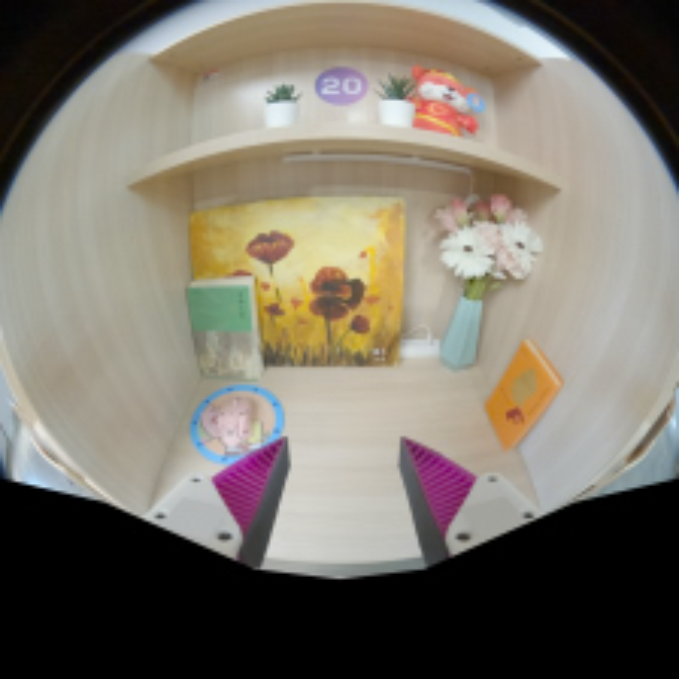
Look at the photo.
Input: Which object, the surface at (422,341) or the surface at (222,259), has more distance to the camera?
1. the surface at (222,259) 2. the surface at (422,341)
Output: 2
Input: closer to camera: the surface at (368,377) or the surface at (331,477)?
1. the surface at (331,477) 2. the surface at (368,377)
Output: 1
Input: Given the surface at (535,328) and the surface at (480,507), return the one farther from the camera.
1. the surface at (480,507) 2. the surface at (535,328)
Output: 2
